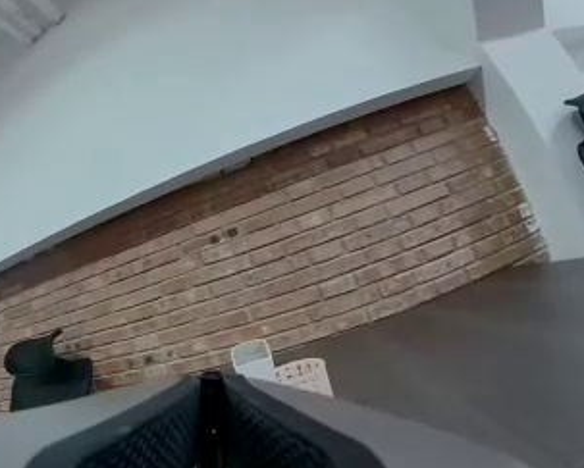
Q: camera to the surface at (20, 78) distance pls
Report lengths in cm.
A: It's 111.0 cm away.
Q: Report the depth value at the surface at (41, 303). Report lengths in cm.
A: 101.5 cm, roughly.
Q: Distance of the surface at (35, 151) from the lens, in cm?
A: The camera is 100.6 cm from the surface at (35, 151).
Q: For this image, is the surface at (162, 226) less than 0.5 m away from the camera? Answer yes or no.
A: no
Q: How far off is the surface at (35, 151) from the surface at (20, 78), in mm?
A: Just about 661 mm.
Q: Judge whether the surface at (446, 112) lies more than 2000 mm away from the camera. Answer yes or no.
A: no
